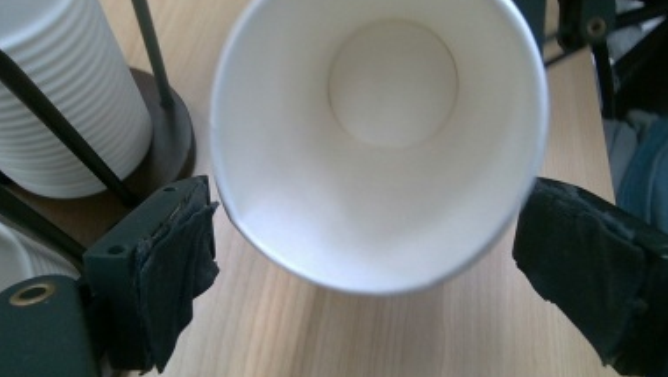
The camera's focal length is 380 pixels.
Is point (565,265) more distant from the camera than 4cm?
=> yes
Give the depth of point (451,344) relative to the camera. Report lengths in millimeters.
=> 201
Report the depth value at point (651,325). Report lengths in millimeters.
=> 65
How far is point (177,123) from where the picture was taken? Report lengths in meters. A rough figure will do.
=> 0.22
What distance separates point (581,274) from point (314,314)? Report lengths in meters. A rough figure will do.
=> 0.14
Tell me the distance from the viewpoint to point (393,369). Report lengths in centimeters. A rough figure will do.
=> 19
